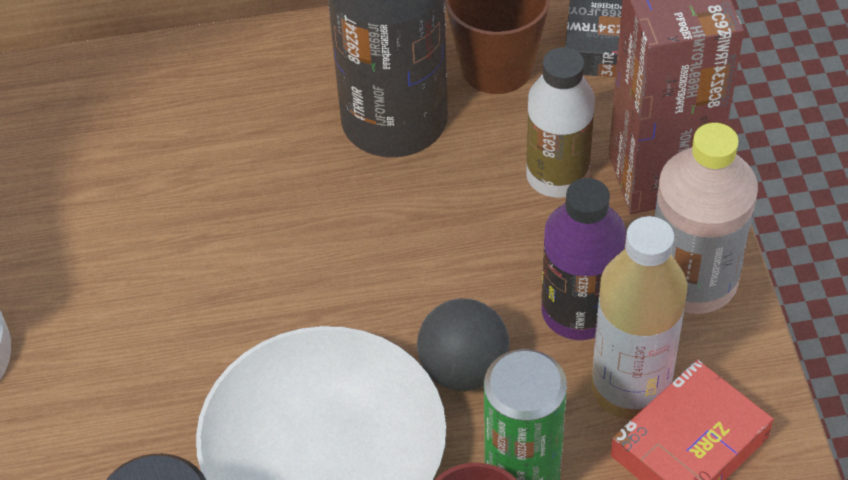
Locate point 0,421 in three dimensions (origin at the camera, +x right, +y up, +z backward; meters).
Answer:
(-0.308, -0.132, -1.247)

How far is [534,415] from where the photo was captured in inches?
42.74

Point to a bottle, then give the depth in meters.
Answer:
(559, 124), 1.280 meters

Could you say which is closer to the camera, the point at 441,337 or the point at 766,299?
the point at 441,337

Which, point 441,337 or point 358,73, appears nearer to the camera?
point 441,337

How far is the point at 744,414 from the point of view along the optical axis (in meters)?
1.199

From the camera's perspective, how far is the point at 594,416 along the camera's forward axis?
1.235 m

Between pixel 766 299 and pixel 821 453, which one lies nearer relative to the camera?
pixel 821 453

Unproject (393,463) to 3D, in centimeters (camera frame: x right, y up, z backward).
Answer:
(-2.2, -15.8, -121.1)

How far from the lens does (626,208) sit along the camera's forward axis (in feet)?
4.408

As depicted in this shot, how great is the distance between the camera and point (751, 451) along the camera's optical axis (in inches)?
47.52

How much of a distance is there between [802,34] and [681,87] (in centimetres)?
110.3

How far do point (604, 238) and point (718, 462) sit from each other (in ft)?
0.566

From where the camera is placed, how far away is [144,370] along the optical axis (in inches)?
49.97

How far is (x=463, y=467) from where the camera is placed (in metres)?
1.123

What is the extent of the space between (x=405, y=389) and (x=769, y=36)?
120.5 cm

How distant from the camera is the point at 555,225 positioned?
1.200 m

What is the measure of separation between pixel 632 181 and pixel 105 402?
428 millimetres
